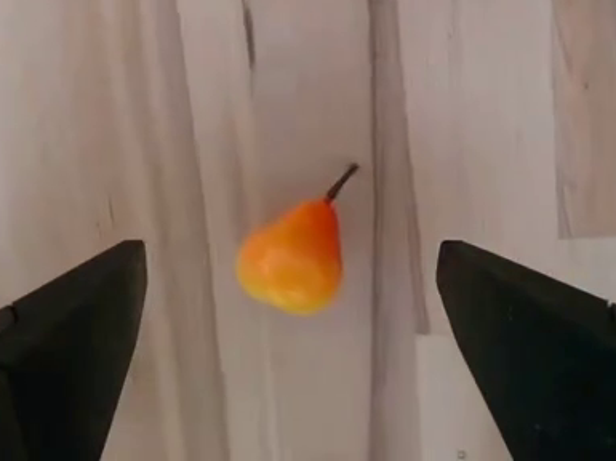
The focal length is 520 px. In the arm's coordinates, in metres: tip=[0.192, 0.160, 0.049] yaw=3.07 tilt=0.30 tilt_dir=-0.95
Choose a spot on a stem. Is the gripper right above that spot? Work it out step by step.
Stem: at (352, 167)
Where the gripper would land: (313, 225)
Offset right in the picture: about 0.011 m
Offset up in the picture: about 0.016 m
Picture right, in the arm's axes = (cos(yaw), sin(yaw)) = (cos(3.07), sin(3.07)) = (-0.997, 0.072)
Picture up, in the arm's axes = (-sin(yaw), cos(yaw)) = (-0.072, -0.997)
Move = offset right * picture right + offset up * picture up = 0.011 * (-0.997, 0.072) + 0.016 * (-0.072, -0.997) = (-0.012, -0.015) m
New position = tip + move = (0.192, 0.160) + (-0.012, -0.015) = (0.180, 0.145) m
Length of the move = sqrt((-0.012)^2 + (-0.015)^2) = 0.019 m
Lined up (within 0.02 m)? 0.019 < 0.02, so yes
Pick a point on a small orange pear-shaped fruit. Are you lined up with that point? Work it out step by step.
Small orange pear-shaped fruit: at (288, 258)
Where the gripper would land: (313, 225)
Offset right in the picture: about -0.006 m
Offset up in the picture: about -0.009 m
Picture right, in the arm's axes = (cos(yaw), sin(yaw)) = (cos(3.07), sin(3.07)) = (-0.997, 0.072)
Picture up, in the arm's axes = (-sin(yaw), cos(yaw)) = (-0.072, -0.997)
Move = offset right * picture right + offset up * picture up = -0.006 * (-0.997, 0.072) + (-0.009) * (-0.072, -0.997) = (0.007, 0.009) m
New position = tip + move = (0.192, 0.160) + (0.007, 0.009) = (0.199, 0.169) m
Length of the move = sqrt(0.007^2 + 0.009^2) = 0.011 m
Lined up (within 0.02 m)? 0.011 < 0.02, so yes
